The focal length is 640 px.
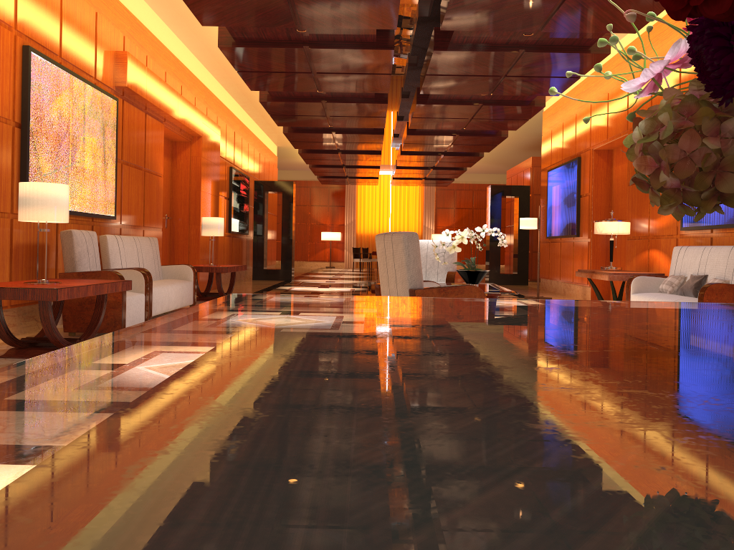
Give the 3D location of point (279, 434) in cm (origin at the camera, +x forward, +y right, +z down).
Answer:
(31, -4, 9)

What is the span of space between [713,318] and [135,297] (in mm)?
5742

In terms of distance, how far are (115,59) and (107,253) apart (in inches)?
97.4

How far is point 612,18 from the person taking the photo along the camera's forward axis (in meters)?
6.59

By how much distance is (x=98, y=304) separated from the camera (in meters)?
5.19

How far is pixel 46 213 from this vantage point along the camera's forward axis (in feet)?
14.9

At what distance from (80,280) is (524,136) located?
601 inches

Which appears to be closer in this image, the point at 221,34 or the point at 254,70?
the point at 221,34

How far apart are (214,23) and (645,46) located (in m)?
5.95

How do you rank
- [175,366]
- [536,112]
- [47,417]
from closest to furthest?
1. [47,417]
2. [175,366]
3. [536,112]

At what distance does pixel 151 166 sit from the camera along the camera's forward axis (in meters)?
8.96

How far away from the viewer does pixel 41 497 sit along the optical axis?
230 millimetres

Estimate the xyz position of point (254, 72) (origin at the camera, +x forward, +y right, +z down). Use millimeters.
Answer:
(8910, -1574, -2484)

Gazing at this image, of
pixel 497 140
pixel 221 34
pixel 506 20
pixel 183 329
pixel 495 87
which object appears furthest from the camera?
pixel 497 140

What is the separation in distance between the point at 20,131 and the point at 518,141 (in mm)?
15757

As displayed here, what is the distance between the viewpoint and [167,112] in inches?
360

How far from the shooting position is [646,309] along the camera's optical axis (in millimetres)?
1072

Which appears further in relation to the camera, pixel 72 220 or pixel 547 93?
pixel 547 93

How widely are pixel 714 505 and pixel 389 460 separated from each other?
0.41 ft

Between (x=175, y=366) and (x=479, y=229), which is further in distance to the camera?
(x=479, y=229)

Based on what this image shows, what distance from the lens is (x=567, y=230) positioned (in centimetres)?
1210

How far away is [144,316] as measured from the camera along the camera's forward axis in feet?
20.5

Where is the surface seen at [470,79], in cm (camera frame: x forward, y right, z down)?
(903, 147, -242)
